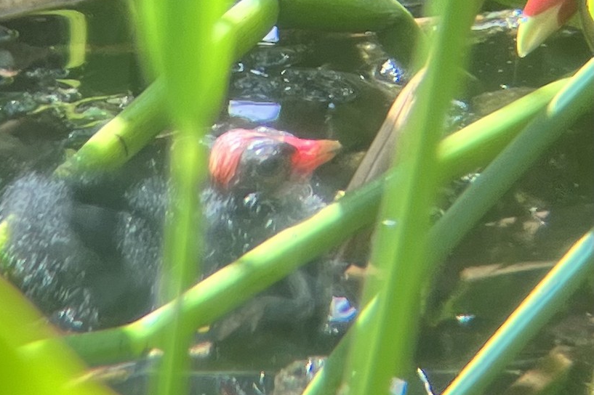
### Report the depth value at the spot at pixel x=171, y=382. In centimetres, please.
19.2

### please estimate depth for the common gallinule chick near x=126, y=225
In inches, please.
13.5

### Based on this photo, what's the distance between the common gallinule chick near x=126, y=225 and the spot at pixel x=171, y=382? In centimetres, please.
15.1

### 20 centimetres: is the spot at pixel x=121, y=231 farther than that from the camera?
yes

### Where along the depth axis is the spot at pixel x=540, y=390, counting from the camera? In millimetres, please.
293

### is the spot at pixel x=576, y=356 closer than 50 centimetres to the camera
yes

